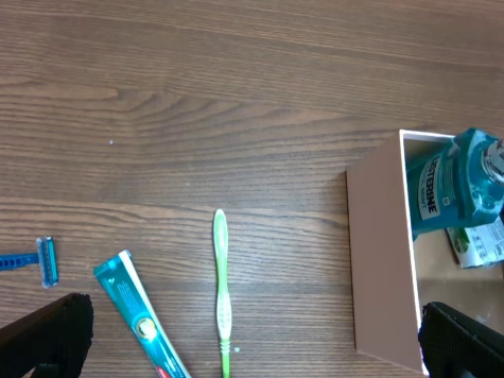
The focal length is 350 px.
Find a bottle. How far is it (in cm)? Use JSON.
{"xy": [459, 179], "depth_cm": 25.3}
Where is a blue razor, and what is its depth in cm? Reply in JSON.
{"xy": [2, 261], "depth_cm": 29.2}
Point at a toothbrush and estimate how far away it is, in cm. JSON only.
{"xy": [224, 311], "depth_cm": 30.7}
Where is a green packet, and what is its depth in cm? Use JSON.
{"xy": [116, 274], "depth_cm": 30.1}
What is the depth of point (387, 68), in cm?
43.5
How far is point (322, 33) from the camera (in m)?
0.431
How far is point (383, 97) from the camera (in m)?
0.421
